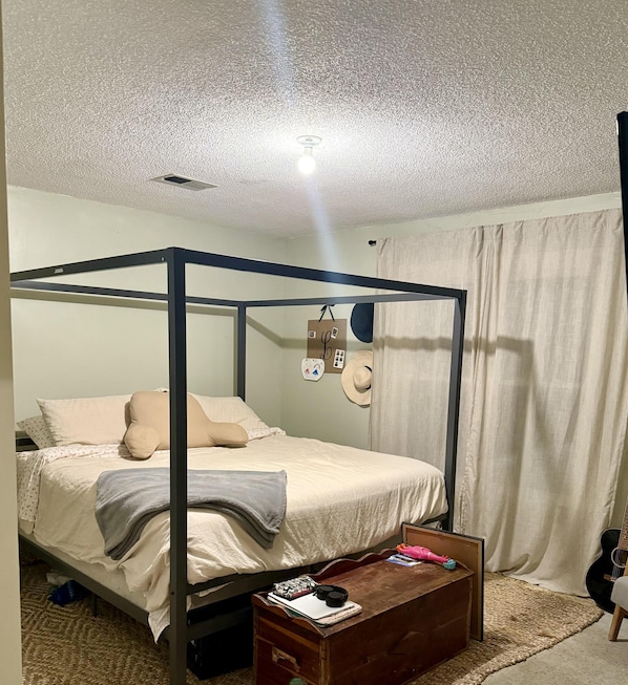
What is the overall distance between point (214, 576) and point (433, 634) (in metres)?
0.91

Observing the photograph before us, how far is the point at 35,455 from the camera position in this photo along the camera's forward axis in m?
2.96

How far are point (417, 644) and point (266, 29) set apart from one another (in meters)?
2.19

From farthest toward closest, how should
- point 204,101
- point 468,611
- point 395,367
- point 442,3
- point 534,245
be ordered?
point 395,367, point 534,245, point 468,611, point 204,101, point 442,3

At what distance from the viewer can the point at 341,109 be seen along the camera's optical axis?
82.9 inches

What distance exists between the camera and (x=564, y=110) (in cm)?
208

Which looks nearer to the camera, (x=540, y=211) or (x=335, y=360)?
(x=540, y=211)

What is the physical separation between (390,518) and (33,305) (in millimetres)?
2374

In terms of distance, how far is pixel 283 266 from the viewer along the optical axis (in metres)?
2.31

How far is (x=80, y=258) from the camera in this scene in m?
3.64

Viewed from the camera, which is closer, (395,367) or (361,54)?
(361,54)

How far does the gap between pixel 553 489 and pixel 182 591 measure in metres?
2.17

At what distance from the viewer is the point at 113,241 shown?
3.79 meters

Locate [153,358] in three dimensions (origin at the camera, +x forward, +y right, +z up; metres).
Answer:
(3.99, -1.09, -0.11)

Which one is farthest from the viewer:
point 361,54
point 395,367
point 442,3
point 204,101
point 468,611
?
point 395,367

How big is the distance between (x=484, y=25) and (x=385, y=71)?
355 mm

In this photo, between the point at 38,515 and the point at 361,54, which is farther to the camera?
the point at 38,515

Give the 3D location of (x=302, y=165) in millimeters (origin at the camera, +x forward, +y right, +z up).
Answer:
(2546, -48, 767)

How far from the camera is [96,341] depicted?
3725 mm

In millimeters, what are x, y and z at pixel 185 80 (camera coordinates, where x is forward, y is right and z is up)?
(1899, -415, 847)

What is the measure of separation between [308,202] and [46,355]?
1.83 m

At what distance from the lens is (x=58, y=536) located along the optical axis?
2.65 meters

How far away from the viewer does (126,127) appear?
2344mm
